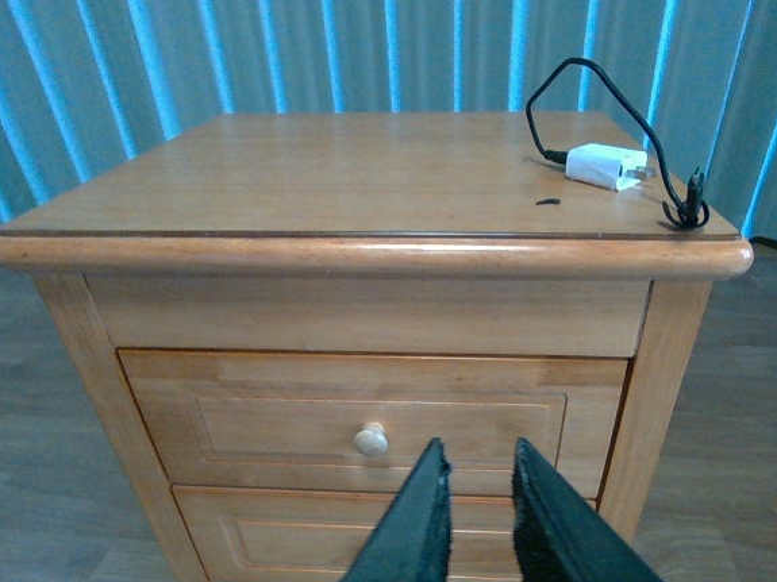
Query: Suppose the length of the white plug minus the length of the drawer @ (234,419) came out below zero. Must something have gone wrong?
Result: no
Query: In the camera view, does sliding the round knob toward the white plug mean moving it left or right?
Result: right
Query: Would it be wrong to call the white plug the smaller one compared with the drawer @ (234,419)?
Result: no
Query: In a frame centered on the white plug with image x pointing right, is the x coordinate of the round knob negative or positive?
Result: negative
